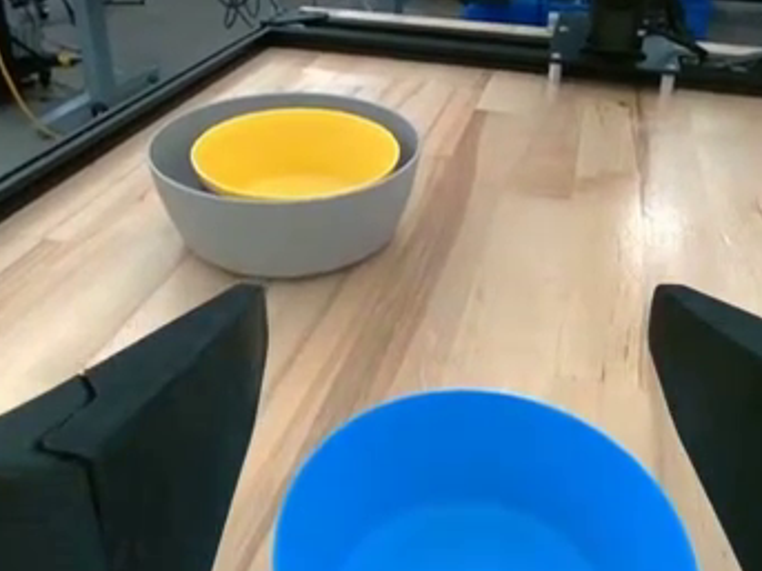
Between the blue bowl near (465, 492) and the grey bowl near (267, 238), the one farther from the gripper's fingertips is the grey bowl.
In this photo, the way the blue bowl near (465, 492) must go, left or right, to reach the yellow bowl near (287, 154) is left.
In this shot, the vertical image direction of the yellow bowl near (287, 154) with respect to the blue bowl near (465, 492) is up.
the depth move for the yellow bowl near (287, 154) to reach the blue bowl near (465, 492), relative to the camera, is closer
